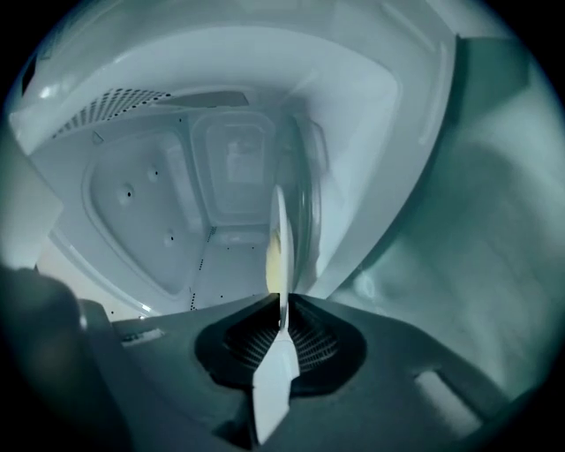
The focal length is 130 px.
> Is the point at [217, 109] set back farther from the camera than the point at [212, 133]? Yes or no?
No
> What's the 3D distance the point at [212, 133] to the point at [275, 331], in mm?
296
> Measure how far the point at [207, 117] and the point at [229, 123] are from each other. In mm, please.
42
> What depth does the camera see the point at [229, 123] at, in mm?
182
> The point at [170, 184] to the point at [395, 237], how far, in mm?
322
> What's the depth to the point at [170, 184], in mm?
196
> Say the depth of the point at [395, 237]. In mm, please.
79
